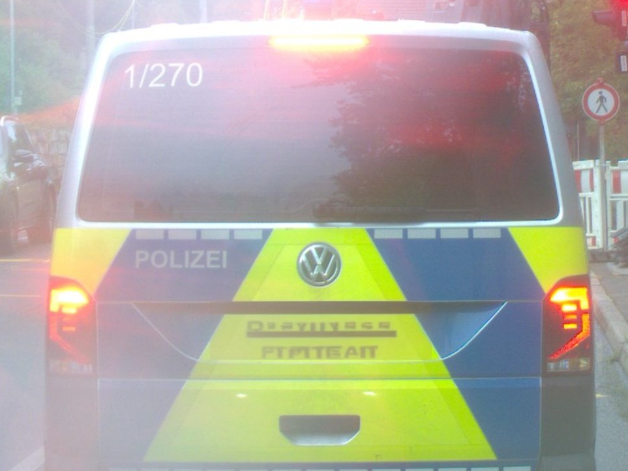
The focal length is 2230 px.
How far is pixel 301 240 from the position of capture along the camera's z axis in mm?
6987

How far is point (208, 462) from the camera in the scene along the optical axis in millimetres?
7002

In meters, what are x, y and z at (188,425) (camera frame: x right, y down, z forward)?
(-0.39, 0.59, 7.04)

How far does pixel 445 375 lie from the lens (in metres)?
7.00

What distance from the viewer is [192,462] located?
7.00 metres

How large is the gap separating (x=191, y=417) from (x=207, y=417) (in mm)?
55

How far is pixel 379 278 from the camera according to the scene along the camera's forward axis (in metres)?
7.01

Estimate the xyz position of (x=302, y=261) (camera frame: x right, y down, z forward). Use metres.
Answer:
(-0.04, 0.08, 7.00)

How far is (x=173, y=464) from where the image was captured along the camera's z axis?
704cm

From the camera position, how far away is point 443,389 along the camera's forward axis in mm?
6894

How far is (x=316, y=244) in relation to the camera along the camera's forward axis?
22.9 feet

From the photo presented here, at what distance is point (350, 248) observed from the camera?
6.97 m

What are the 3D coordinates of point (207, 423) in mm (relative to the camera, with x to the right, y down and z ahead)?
(-337, 586, 7045)
